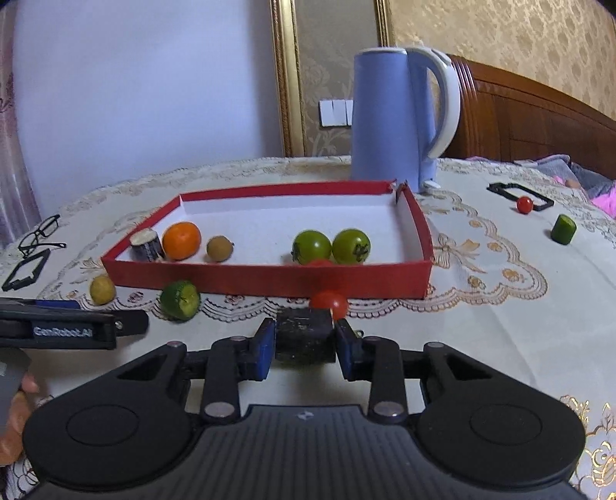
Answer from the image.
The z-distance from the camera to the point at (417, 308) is 20.4 centimeters.
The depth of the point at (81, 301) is 23.6 centimeters.
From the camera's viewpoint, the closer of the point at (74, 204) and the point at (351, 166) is the point at (351, 166).
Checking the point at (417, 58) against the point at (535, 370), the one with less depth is the point at (535, 370).
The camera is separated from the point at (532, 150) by 90.8 centimeters.
